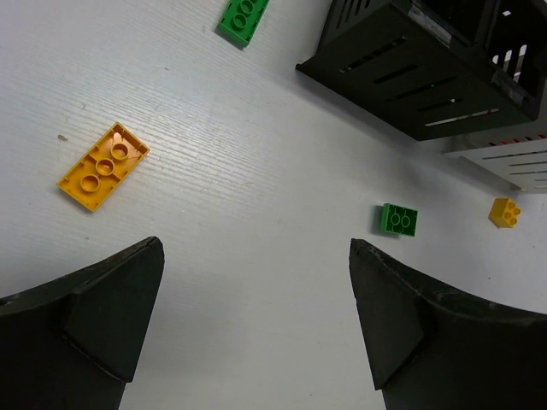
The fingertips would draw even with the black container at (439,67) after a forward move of 0.18 m.
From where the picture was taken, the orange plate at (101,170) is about 0.25 m away.
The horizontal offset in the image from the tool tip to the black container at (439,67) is 0.14 m right.
